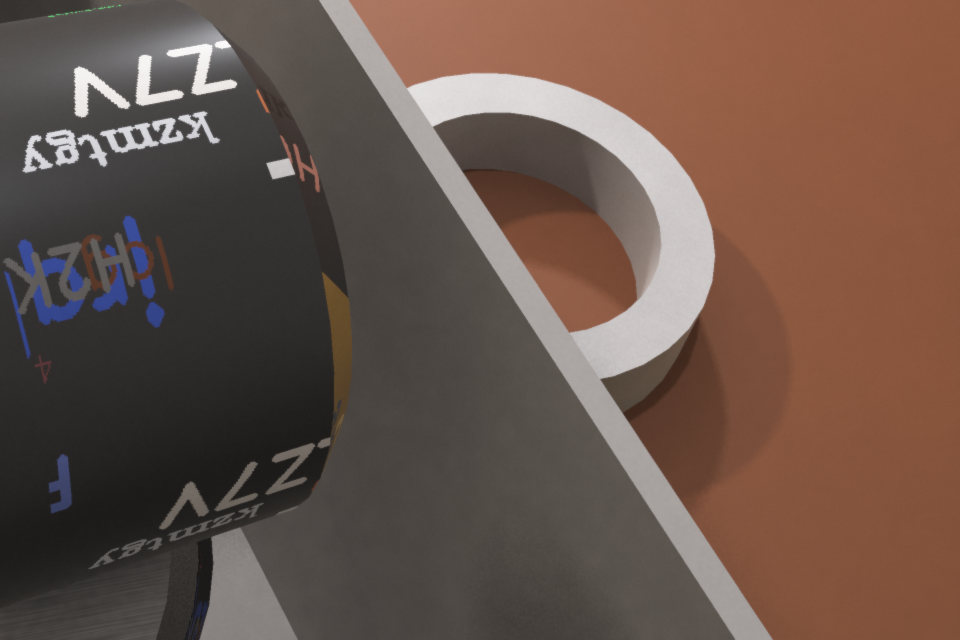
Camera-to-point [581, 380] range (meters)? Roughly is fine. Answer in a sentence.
From the viewpoint of this photo, point [581, 380] is 0.22 m away.

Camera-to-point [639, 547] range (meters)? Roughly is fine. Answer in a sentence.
From the viewpoint of this photo, point [639, 547] is 0.22 m away.

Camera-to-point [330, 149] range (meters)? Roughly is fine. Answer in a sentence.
From the viewpoint of this photo, point [330, 149] is 0.27 m away.

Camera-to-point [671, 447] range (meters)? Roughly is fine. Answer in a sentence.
From the viewpoint of this photo, point [671, 447] is 0.43 m away.

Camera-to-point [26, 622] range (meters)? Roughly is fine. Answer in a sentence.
From the viewpoint of this photo, point [26, 622] is 0.26 m away.

